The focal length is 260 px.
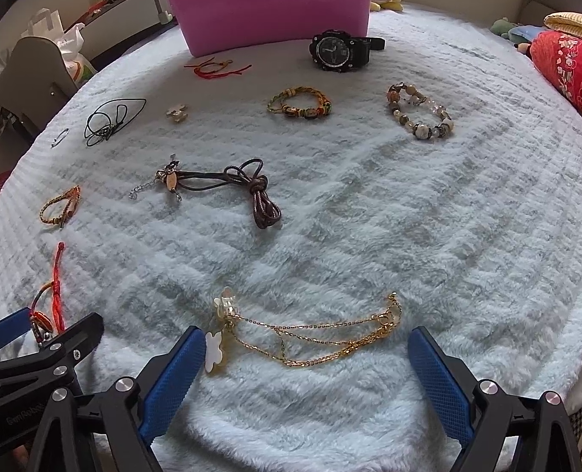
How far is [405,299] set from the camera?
0.346 ft

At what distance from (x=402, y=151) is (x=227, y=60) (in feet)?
0.972

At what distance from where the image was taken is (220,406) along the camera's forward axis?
88 millimetres

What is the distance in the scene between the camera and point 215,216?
5.62 inches

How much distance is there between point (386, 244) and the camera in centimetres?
12.1

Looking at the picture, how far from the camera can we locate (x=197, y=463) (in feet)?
0.249

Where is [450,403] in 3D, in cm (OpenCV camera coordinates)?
(5.2, 5.3, 6.1)

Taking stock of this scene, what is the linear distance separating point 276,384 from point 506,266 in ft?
0.431

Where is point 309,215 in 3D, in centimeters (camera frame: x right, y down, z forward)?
(0.9, -1.1, 13.5)

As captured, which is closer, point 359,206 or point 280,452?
point 280,452

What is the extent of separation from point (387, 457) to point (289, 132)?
0.198m

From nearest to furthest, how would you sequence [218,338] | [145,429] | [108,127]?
[145,429] < [218,338] < [108,127]

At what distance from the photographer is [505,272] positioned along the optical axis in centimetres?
10.4

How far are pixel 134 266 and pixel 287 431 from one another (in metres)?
0.118

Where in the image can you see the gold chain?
[317, 336]

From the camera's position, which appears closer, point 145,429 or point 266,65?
point 145,429

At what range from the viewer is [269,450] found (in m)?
0.076

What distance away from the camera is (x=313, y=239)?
12.7cm
